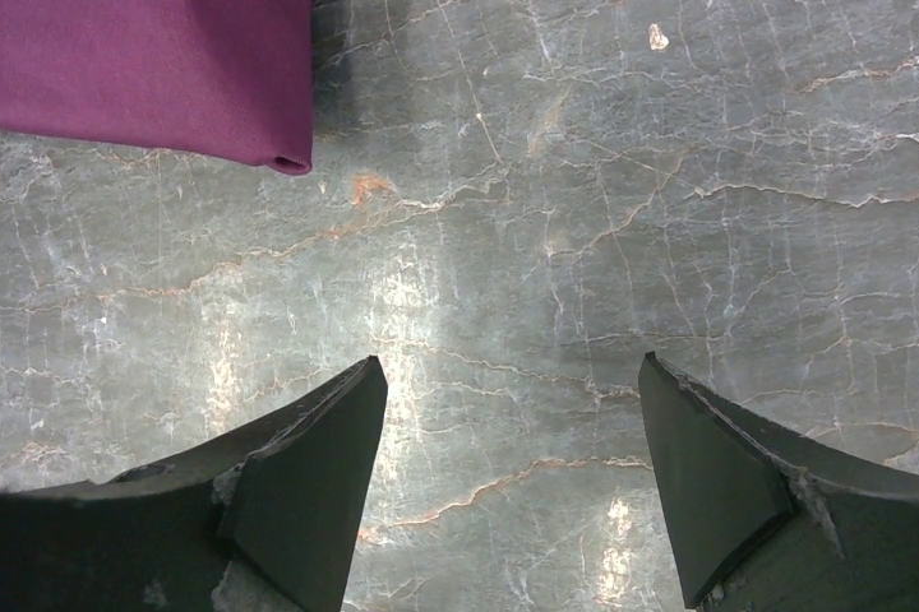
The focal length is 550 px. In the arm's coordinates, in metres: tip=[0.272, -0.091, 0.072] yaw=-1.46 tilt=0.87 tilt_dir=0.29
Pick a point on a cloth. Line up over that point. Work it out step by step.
Cloth: pixel (146, 73)
Going straight down, the gripper lands at: (549, 344)
Offset right in the image ≈ -0.110 m
Offset up in the image ≈ 0.087 m
Image right, in the arm's axes = (cos(yaw), sin(yaw)) = (cos(-1.46), sin(-1.46)) = (0.111, -0.994)
Image up, in the arm's axes = (-sin(yaw), cos(yaw)) = (0.994, 0.111)
Move = offset right × image right + offset up × image up = -0.110 × (0.111, -0.994) + 0.087 × (0.994, 0.111) = (0.074, 0.119) m
Target = tip + move = (0.272, -0.091) + (0.074, 0.119) = (0.346, 0.028) m
Distance to move = √(0.074² + 0.119²) = 0.140 m
Lined up already (within 0.02 m)? 0.140 ≥ 0.02, so no
